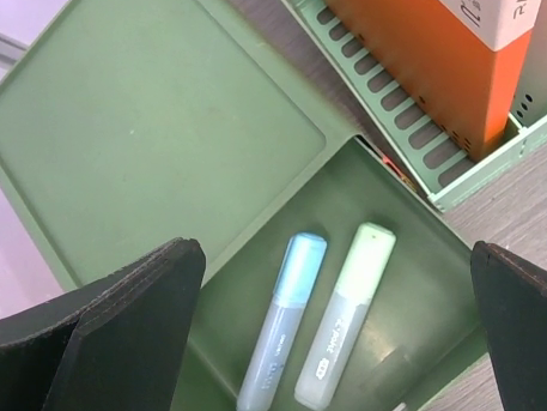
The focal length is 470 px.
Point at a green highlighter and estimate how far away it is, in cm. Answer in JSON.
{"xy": [345, 314], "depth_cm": 27.8}
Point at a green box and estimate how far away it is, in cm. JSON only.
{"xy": [141, 134], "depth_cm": 26.9}
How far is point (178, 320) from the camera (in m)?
0.13
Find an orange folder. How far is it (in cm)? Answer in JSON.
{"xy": [403, 13], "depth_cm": 27.9}
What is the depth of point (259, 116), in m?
0.25
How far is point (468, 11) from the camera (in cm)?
19.9
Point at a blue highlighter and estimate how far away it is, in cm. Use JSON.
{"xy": [279, 325], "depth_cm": 28.5}
